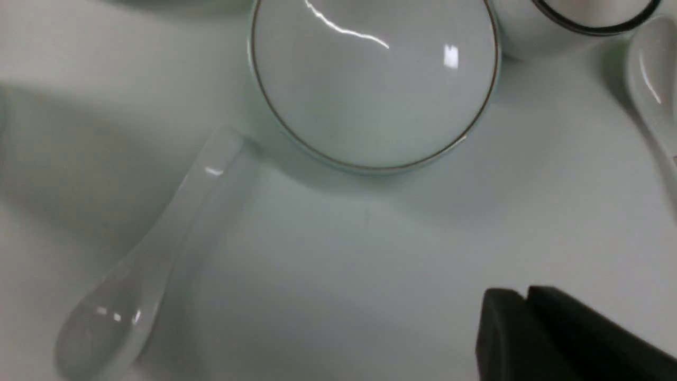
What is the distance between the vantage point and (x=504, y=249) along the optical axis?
0.942ft

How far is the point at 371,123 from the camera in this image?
0.943 feet

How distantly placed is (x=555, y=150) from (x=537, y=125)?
0.02 meters

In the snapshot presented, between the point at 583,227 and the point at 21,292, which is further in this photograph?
the point at 583,227

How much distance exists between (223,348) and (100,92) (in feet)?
0.52

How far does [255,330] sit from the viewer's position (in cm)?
26.9

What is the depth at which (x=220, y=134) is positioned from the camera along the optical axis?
0.28 meters

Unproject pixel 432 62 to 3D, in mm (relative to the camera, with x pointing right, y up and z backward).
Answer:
(51, 83, -292)

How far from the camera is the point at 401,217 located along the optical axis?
11.15 inches

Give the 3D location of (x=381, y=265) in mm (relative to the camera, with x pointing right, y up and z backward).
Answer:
(19, -39, -279)

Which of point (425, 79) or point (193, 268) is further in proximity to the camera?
point (425, 79)

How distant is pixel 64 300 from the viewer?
260mm

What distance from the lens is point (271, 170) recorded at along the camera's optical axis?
27.9 cm

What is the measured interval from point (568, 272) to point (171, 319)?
0.23 meters

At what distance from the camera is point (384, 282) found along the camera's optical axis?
0.914 feet

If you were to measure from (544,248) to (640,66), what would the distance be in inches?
4.77

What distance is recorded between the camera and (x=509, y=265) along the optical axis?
0.29 m

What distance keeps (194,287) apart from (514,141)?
208mm

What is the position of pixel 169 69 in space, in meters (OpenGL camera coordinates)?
(-0.103, 0.075, -0.279)

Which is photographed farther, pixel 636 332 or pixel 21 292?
pixel 636 332

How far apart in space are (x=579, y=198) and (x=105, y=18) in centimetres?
30.1
